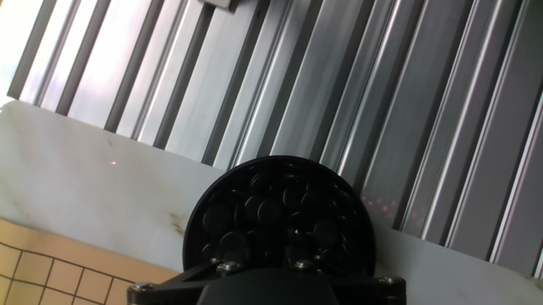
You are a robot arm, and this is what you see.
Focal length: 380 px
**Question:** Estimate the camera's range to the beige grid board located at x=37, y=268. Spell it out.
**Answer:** twenty-nine centimetres

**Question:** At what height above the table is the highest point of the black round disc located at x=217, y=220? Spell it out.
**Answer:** four centimetres

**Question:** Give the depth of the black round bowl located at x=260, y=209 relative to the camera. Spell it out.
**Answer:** twenty-six centimetres

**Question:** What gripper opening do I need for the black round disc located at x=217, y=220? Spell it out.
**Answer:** two centimetres

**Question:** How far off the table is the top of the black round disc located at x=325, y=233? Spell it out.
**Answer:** four centimetres

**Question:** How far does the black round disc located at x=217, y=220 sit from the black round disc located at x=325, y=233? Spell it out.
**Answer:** seven centimetres

